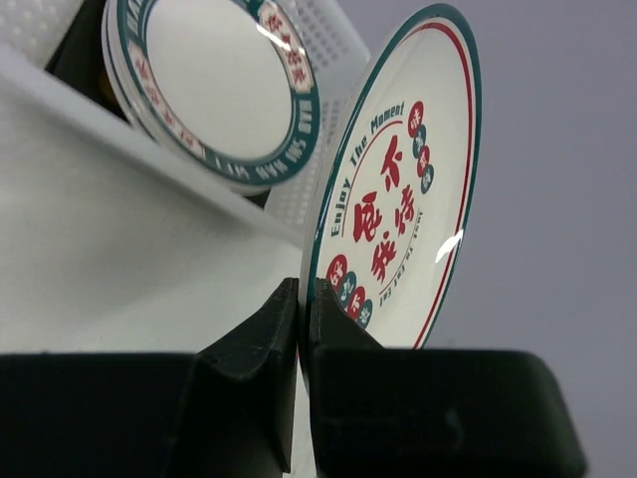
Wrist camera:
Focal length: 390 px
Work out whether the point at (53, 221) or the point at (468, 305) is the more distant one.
The farther one is the point at (468, 305).
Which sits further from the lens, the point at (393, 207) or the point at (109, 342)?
The point at (109, 342) lies farther out.
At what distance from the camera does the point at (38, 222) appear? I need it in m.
About 0.256 m.
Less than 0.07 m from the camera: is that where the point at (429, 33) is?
no
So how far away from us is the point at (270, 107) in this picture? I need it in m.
Close to 0.367 m.
